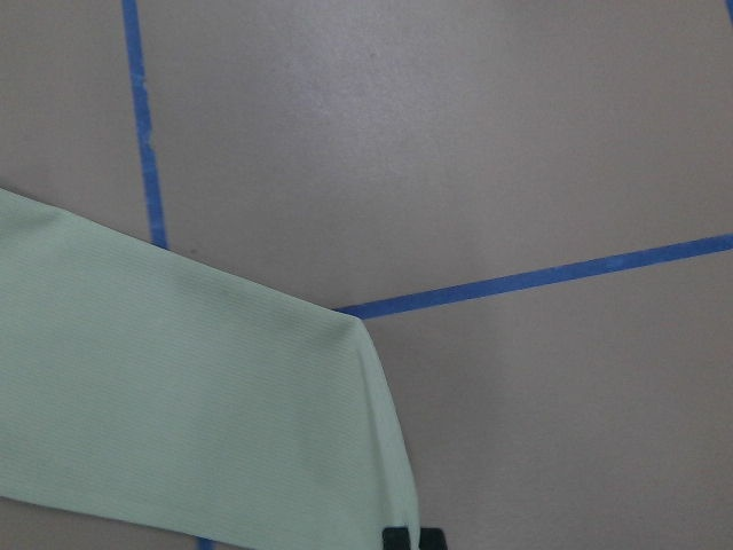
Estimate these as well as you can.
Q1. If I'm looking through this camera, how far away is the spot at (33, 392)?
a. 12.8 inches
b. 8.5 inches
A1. a

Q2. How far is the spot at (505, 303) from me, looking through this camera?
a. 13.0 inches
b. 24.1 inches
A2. a

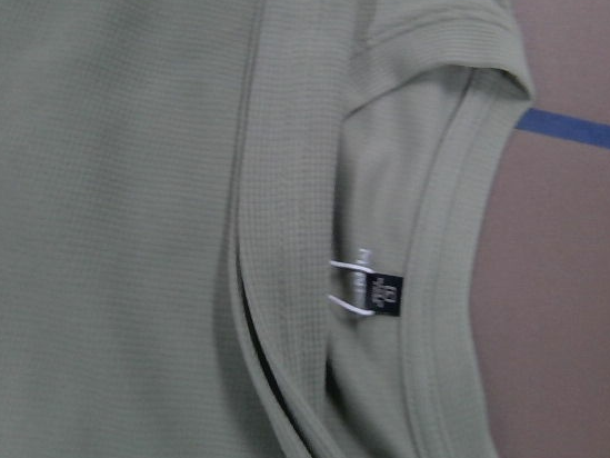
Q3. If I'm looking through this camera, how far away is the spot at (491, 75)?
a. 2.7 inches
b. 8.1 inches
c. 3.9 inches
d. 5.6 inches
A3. b

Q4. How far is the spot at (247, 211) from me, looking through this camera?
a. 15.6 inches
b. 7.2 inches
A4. b

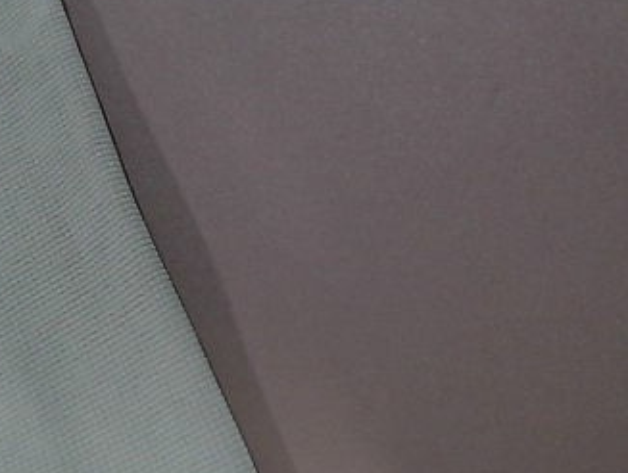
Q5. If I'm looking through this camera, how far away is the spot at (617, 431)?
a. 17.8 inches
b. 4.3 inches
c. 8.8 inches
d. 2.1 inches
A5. c

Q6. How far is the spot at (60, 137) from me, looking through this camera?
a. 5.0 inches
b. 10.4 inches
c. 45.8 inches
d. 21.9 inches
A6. b

